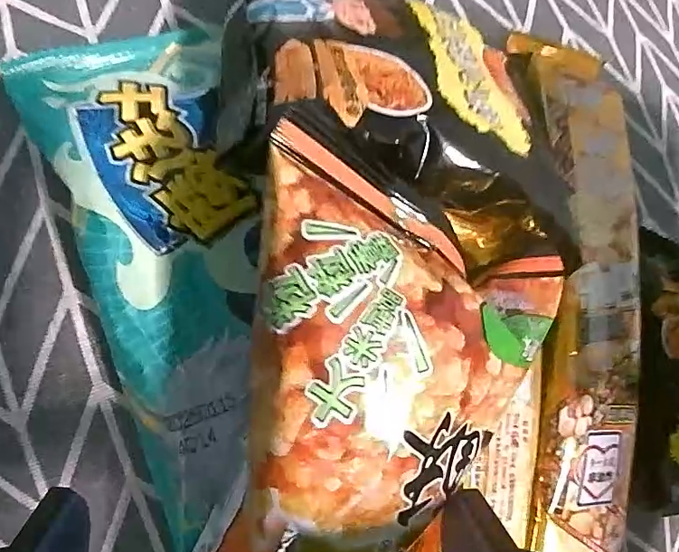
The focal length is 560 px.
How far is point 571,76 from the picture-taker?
0.177m

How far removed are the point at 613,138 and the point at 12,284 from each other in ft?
0.672

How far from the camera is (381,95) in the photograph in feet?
0.405

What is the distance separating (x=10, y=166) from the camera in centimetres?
15.1

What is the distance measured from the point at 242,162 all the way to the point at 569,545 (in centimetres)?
14.5

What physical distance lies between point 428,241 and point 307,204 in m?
0.028

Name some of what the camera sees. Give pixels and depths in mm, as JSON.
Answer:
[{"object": "glossy orange bag", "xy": [336, 407], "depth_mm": 94}]

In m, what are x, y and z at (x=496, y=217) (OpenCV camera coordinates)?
(0.039, -0.015, 0.134)

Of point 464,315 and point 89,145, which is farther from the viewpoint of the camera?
point 89,145

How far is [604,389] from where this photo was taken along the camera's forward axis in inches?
6.19

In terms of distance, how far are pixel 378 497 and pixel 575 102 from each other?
148 millimetres

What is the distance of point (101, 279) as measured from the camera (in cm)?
13.2

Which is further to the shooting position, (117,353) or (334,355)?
(117,353)

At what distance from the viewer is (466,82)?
143 mm

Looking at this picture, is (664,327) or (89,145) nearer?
(89,145)

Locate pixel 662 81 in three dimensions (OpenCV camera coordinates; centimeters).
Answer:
(16.5, -10.1, 23.5)

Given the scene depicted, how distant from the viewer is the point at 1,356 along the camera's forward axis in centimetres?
14.2

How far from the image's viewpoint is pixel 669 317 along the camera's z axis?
0.596 feet
